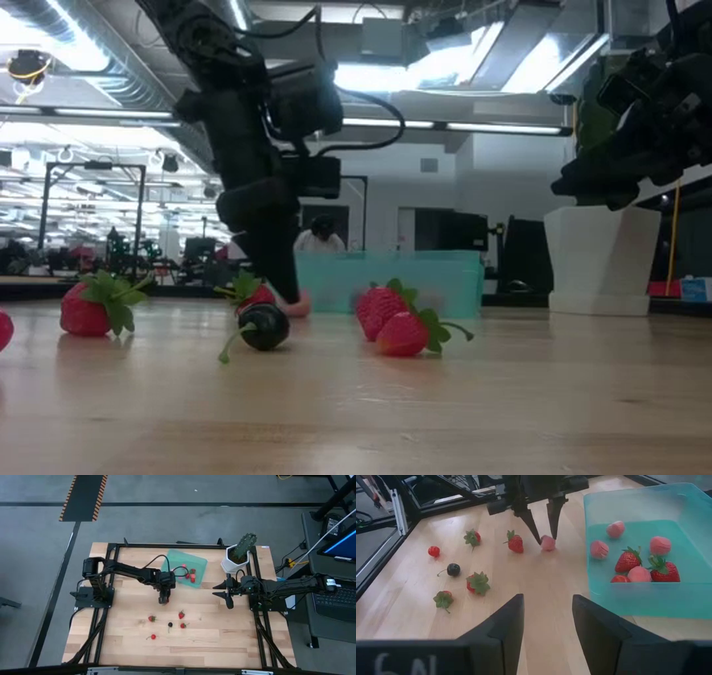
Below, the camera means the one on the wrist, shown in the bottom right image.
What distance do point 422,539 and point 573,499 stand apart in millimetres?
458

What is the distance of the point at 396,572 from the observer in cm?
41.3

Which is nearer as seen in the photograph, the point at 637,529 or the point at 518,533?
the point at 637,529

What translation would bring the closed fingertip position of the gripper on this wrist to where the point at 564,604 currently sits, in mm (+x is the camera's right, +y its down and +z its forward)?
(34, 26, 153)

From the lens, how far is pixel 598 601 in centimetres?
22.3

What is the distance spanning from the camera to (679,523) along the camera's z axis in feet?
1.153

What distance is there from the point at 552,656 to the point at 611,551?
218mm

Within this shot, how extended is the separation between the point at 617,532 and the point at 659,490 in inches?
4.50

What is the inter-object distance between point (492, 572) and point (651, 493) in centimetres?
34.5

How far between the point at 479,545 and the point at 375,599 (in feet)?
0.760

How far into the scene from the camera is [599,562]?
0.314 m

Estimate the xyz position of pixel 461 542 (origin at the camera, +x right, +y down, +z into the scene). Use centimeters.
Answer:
(-18.6, -8.2, 46.3)

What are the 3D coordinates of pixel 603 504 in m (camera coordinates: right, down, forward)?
(0.147, -0.144, 0.376)

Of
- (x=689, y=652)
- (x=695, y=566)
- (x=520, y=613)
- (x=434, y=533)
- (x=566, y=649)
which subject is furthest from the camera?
(x=434, y=533)

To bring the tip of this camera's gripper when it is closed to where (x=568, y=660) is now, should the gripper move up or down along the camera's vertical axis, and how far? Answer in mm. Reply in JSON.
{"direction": "down", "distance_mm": 80}

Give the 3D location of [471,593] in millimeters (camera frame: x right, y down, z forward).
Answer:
(-108, 34, 315)

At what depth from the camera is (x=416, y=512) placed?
24.66 inches

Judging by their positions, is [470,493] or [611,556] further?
[470,493]

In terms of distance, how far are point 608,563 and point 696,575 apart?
4.64 inches

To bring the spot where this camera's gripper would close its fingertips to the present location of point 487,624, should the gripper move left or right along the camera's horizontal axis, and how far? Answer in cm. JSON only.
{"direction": "left", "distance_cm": 2.8}

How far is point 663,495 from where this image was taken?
1.134 feet

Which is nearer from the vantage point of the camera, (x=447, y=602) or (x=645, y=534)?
(x=447, y=602)

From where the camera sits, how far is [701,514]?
1.013ft

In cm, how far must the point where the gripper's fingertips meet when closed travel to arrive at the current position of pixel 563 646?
13.0

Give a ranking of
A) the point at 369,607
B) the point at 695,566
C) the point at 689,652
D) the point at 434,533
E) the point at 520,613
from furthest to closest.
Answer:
the point at 434,533 > the point at 369,607 > the point at 695,566 > the point at 520,613 > the point at 689,652

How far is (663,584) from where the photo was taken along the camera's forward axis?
0.182 m

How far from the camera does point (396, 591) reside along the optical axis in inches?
14.09
